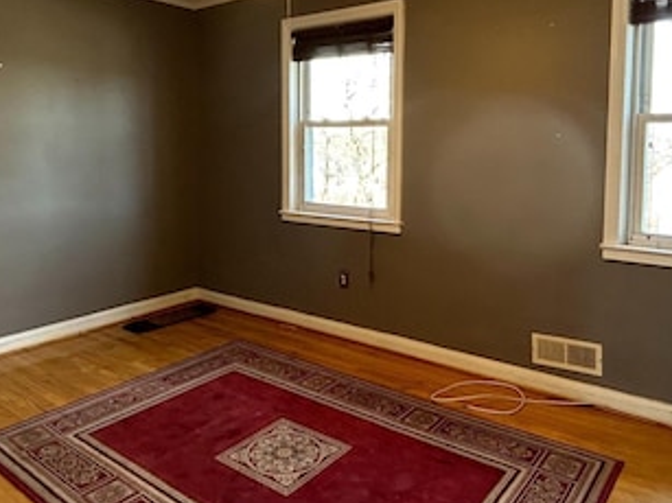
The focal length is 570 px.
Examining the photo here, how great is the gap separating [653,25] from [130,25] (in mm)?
3338

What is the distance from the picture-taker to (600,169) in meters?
2.84

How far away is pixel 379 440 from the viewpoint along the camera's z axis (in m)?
2.69

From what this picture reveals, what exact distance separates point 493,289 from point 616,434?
2.93ft

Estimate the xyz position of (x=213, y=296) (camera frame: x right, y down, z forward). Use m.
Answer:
(-1.01, 0.34, 4.73)

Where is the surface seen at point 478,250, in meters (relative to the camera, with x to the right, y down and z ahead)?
(0.80, -0.03, 3.29)

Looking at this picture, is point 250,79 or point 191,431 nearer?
point 191,431

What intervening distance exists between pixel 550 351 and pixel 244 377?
168 cm

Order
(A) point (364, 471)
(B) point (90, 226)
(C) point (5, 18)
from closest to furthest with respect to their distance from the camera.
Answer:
1. (A) point (364, 471)
2. (C) point (5, 18)
3. (B) point (90, 226)

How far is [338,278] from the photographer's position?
3944 mm

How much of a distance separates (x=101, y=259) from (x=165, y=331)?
2.30 feet

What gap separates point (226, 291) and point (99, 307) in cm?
96

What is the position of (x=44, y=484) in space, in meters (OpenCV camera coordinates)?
(-1.14, 0.89, 2.34)

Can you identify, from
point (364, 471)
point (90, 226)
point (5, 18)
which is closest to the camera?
point (364, 471)

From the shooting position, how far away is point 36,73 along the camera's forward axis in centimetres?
351

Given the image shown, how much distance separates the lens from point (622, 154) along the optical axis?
9.07 feet

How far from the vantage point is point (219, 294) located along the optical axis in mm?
4688

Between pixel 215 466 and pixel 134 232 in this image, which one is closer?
pixel 215 466

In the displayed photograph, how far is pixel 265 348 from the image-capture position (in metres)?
3.75

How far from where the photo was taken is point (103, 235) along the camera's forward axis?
4.09 meters

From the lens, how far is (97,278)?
4.09m

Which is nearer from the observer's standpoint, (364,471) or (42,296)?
(364,471)

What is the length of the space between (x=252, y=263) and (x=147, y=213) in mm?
899
